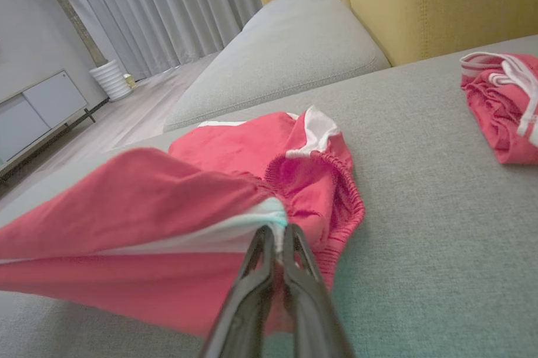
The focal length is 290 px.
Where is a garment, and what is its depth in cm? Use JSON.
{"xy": [127, 247], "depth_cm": 13.7}
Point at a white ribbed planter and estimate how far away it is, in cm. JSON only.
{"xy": [107, 74], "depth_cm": 310.4}
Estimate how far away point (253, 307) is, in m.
0.074
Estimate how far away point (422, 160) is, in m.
0.224
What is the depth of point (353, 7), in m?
1.170
